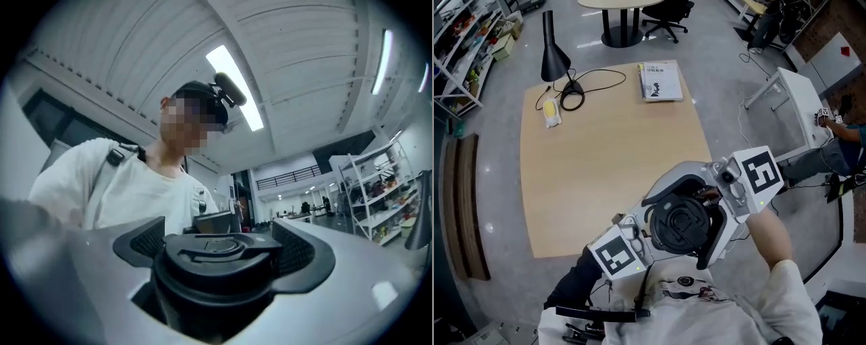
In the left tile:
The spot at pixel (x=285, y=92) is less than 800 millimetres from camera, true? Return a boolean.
false
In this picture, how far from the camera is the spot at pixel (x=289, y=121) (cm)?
163.1 centimetres
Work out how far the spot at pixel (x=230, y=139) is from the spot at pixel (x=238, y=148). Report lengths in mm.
378 millimetres
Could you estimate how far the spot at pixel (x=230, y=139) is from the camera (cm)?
211.5 centimetres
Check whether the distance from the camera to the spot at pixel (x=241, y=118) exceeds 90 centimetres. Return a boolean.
true
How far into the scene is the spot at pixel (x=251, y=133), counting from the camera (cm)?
196.6 centimetres
